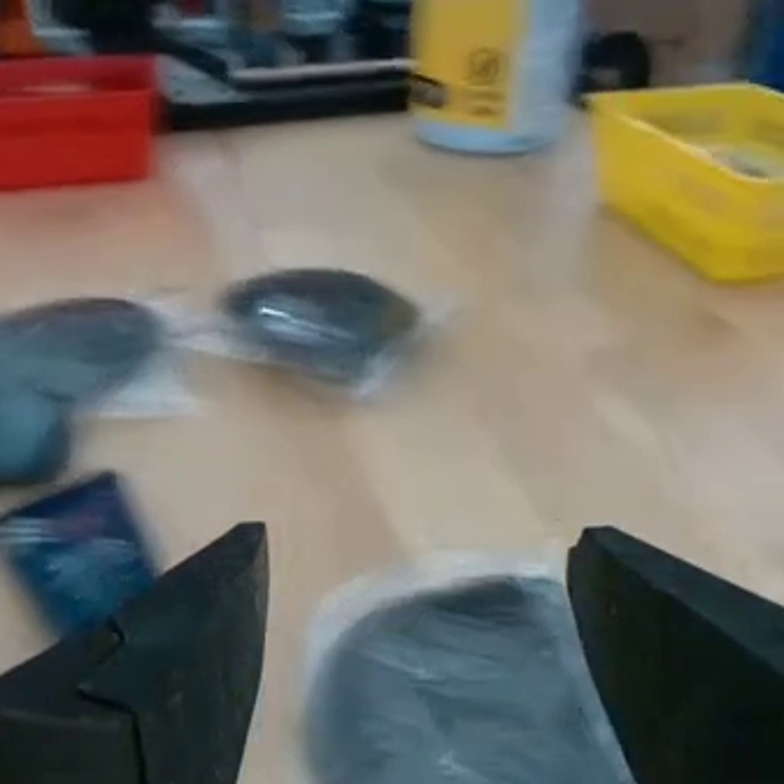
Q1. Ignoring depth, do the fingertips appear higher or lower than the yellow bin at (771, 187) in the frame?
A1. lower

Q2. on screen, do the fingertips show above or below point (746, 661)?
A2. above

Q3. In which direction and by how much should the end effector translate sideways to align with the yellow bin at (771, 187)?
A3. 17.8cm to the right

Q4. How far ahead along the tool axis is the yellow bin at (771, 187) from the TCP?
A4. 25.1cm

